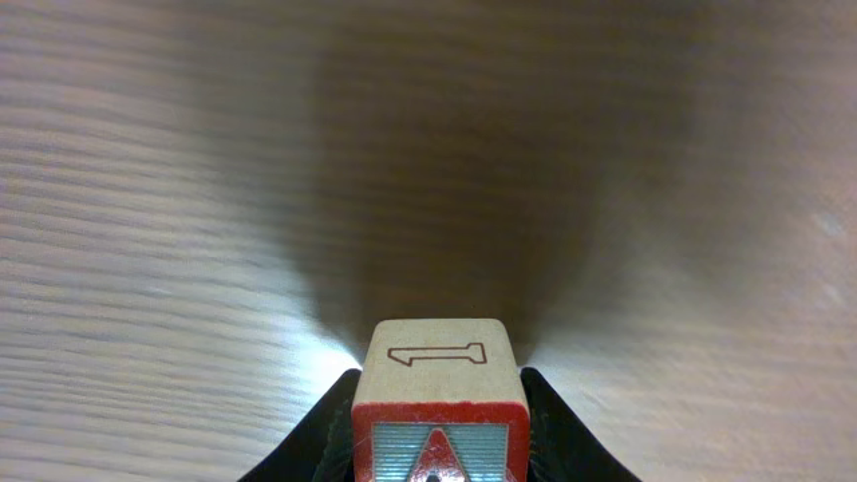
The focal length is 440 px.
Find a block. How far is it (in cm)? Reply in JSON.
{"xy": [438, 409], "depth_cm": 6.9}
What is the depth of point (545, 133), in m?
0.083
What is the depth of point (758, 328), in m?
0.098
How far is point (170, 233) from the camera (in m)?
0.092
